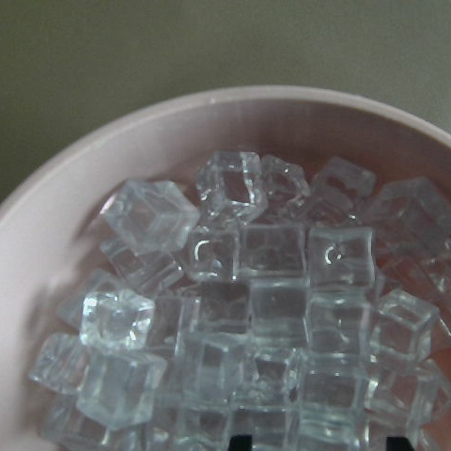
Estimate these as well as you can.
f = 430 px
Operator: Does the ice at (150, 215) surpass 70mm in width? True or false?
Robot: False.
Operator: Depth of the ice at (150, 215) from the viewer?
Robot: Roughly 156mm.
